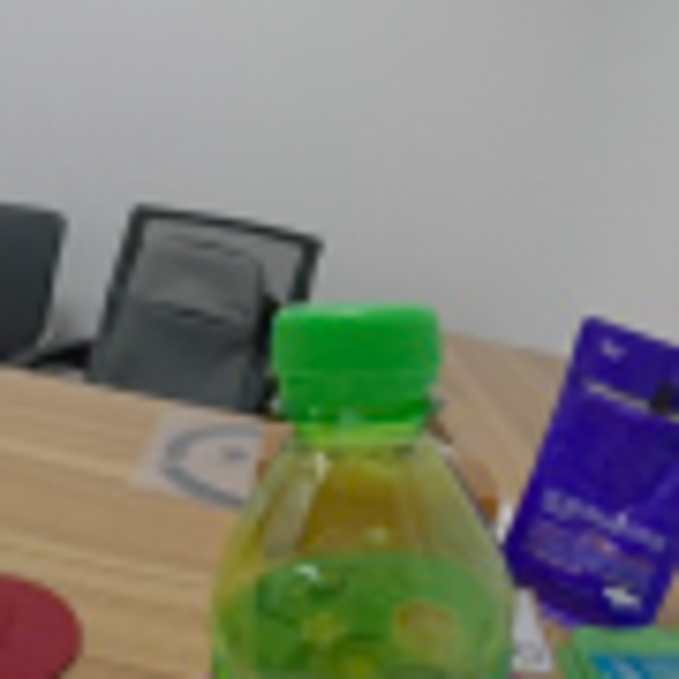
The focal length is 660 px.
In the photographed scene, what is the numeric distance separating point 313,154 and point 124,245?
0.551 m

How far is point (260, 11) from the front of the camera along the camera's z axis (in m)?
1.541

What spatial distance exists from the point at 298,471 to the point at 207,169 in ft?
5.307

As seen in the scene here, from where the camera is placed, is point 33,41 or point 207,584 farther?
point 33,41

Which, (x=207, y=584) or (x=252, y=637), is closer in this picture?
(x=252, y=637)

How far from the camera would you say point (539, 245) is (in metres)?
1.704

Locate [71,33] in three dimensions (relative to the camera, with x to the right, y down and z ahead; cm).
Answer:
(-71.3, -82.8, 151.8)

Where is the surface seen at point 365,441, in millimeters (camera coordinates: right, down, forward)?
(4, 15, 98)

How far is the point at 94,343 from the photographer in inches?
50.14

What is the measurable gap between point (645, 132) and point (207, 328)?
3.326 feet

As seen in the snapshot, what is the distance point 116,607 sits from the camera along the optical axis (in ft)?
1.045

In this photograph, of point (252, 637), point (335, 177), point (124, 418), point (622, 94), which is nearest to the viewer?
point (252, 637)

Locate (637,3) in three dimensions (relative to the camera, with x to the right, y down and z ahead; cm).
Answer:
(72.3, -85.2, 135.7)

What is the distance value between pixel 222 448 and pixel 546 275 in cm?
134.9

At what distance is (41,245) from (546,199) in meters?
1.288

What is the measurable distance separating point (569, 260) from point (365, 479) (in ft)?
5.266

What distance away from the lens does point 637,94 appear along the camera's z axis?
4.359ft

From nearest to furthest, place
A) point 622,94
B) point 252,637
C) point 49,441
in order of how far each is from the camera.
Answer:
point 252,637, point 49,441, point 622,94

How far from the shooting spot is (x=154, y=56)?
1.550 meters

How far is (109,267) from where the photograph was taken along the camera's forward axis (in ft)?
5.410

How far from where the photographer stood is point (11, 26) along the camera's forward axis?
1.498 meters

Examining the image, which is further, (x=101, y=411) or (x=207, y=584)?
(x=101, y=411)

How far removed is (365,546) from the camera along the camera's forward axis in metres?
0.091
